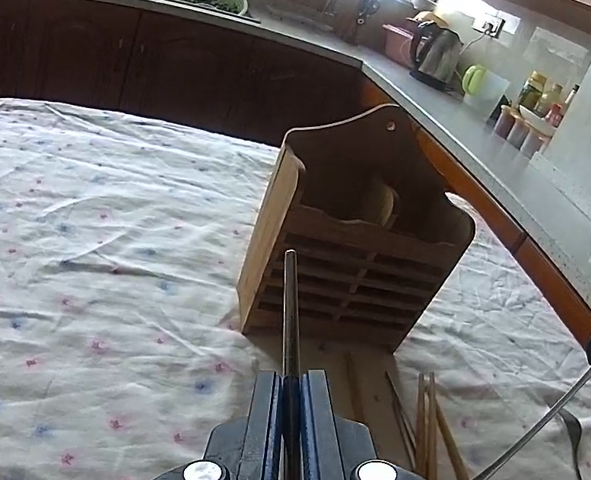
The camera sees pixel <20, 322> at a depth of 27.8 cm.
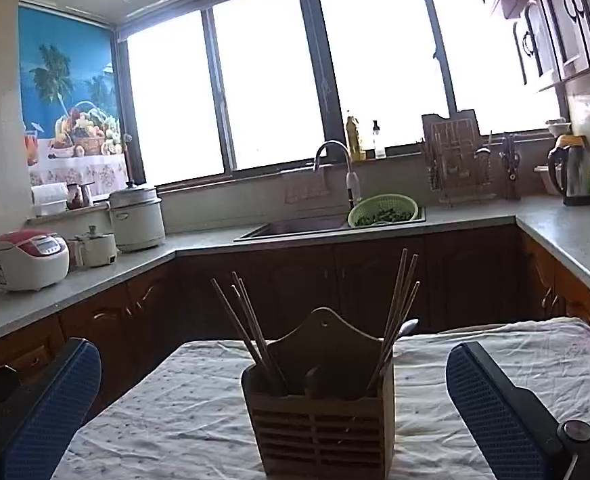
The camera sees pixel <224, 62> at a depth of 238.1 cm.
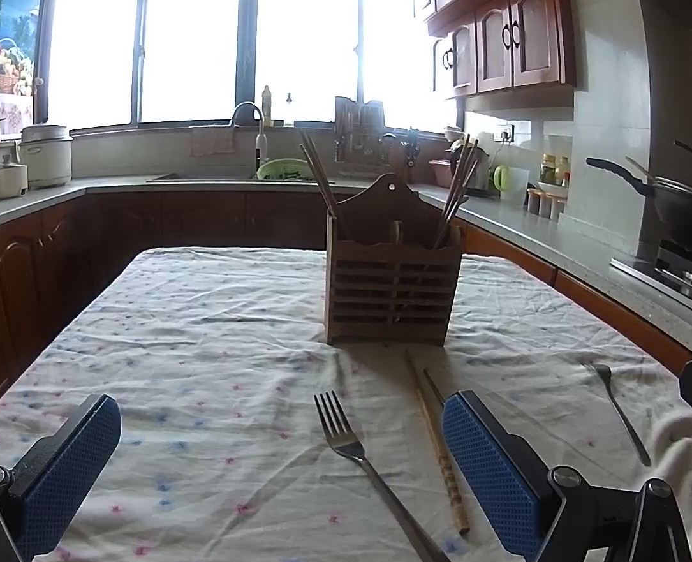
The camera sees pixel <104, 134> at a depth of 181.3 cm.
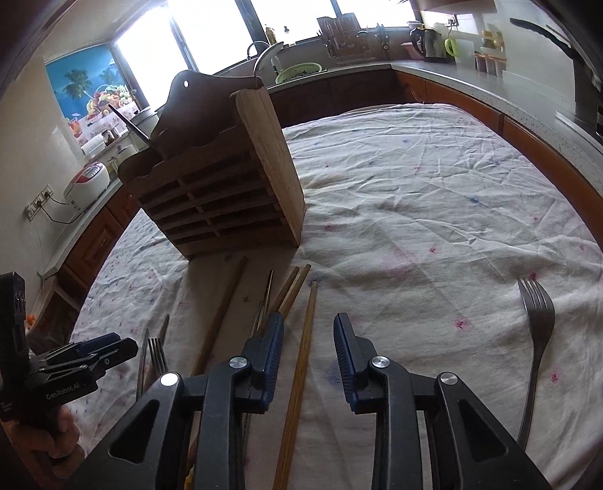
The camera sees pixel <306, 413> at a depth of 11.4 cm.
